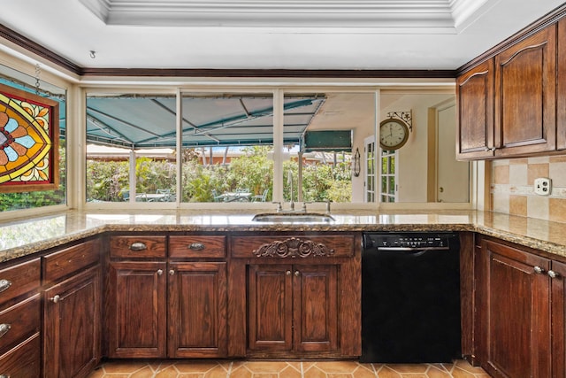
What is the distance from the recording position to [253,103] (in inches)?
108

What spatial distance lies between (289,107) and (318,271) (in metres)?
1.40

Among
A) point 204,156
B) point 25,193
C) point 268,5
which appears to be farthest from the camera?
point 204,156

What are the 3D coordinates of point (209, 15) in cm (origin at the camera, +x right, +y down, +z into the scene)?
(-40, -95, 180)

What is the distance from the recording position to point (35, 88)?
227 cm

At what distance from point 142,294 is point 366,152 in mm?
1989

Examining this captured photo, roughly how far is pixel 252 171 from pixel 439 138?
65.1 inches

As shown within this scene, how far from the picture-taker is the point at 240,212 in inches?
101

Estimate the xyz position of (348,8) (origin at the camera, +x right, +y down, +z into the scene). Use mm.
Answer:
(354, -983, 1794)

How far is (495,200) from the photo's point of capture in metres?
2.55

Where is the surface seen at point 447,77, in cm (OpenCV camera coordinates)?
(129, -87, 257)

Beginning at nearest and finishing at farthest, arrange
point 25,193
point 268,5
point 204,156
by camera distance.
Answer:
point 268,5 < point 25,193 < point 204,156

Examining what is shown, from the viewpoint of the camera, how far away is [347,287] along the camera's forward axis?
2012 millimetres

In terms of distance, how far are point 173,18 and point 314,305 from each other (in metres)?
1.85

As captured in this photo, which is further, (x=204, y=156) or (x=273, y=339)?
(x=204, y=156)

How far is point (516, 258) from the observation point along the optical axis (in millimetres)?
1643

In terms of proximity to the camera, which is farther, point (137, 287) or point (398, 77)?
point (398, 77)

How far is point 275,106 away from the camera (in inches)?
106

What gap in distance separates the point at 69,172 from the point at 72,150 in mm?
173

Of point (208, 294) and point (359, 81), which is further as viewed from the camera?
point (359, 81)

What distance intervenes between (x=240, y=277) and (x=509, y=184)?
6.66 ft

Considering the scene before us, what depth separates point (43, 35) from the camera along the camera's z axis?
196 cm

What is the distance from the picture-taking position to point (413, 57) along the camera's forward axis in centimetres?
231
